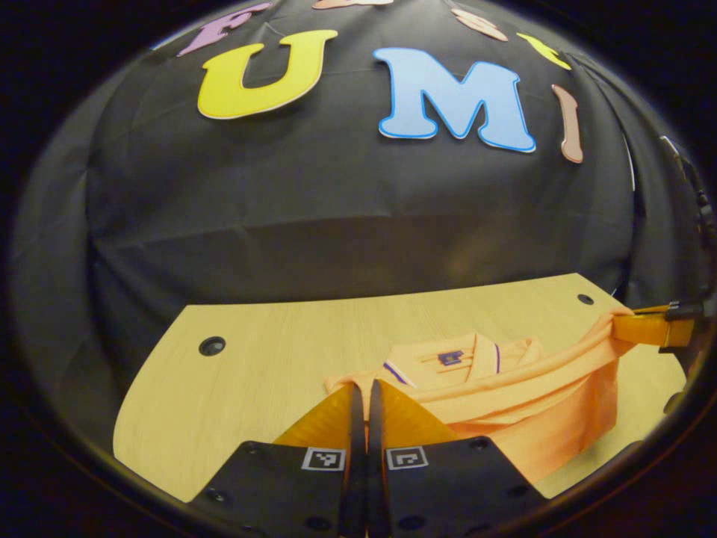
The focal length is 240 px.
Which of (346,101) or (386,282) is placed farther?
(386,282)

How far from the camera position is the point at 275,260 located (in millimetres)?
487

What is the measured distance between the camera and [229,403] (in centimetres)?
25.5

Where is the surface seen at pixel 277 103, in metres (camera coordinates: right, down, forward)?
(-0.167, -0.384, 0.354)

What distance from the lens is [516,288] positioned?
0.507 m

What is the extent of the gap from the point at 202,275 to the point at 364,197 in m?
0.429

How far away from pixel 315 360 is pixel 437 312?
0.256 meters

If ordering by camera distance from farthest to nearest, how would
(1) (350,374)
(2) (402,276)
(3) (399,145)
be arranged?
(2) (402,276)
(3) (399,145)
(1) (350,374)

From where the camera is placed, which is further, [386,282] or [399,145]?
[386,282]

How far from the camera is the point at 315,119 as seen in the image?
37.7cm

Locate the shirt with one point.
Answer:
(521,403)

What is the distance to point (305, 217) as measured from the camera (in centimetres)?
45.4

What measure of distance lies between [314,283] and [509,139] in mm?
586

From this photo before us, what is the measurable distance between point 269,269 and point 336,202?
8.50 inches

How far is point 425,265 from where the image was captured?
1.689 feet

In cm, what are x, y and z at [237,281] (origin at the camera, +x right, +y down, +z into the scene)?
(-28.2, 3.1, 50.3)

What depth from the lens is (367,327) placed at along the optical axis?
1.398 ft

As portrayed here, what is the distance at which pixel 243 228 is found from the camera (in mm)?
454
